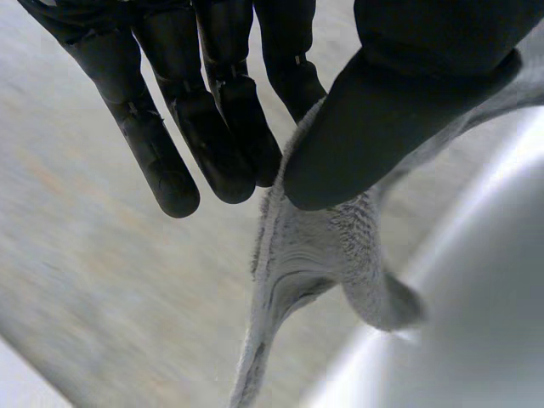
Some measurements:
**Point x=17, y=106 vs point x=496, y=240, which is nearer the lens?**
Point x=496, y=240, by the look of it.

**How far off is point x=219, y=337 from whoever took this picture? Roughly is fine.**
Close to 56 centimetres.

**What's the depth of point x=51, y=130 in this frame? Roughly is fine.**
Depth: 57 centimetres.

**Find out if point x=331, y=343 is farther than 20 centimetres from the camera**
yes

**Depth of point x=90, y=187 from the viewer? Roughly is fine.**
It's 57 centimetres away.

